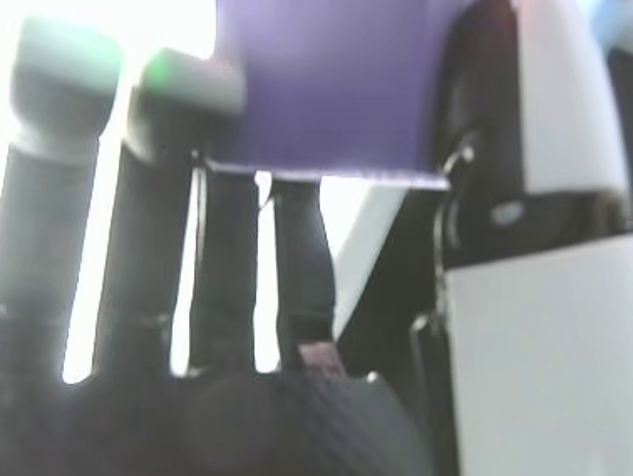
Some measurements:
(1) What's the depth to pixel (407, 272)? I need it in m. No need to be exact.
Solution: 0.74 metres
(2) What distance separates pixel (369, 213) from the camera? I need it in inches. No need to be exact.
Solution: 25 inches
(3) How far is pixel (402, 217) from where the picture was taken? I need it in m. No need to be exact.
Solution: 0.72 metres
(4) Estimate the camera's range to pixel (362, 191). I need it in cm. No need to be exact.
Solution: 61 centimetres
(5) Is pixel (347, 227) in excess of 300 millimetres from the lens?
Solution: yes
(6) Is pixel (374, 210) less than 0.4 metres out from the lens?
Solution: no
